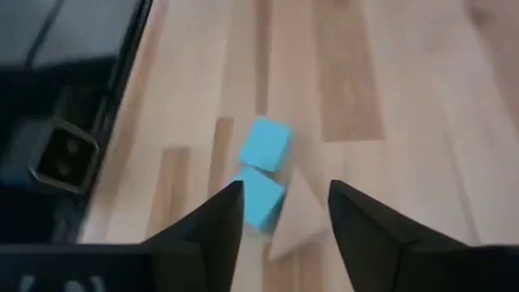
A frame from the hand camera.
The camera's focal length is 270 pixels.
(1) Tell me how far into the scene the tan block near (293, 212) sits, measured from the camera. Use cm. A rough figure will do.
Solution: Looks like 17 centimeters.
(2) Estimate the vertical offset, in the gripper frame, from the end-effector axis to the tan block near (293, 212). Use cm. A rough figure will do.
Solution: Estimate: 4 centimeters down.
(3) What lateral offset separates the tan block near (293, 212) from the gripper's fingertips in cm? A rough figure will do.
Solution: Approximately 1 centimeter to the right.
